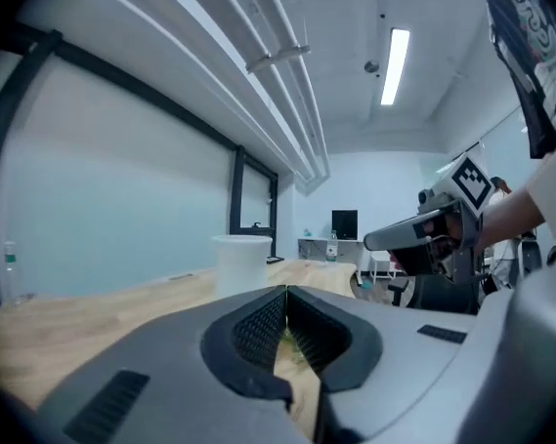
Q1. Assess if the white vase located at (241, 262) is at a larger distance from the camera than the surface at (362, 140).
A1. No

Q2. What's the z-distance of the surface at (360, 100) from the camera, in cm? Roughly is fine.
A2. Around 210 cm

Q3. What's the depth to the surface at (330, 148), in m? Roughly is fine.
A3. Around 2.99 m

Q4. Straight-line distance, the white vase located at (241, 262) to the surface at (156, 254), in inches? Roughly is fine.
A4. Around 39 in

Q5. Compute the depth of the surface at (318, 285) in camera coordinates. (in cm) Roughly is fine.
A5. Around 60 cm

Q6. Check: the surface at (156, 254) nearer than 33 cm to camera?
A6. No

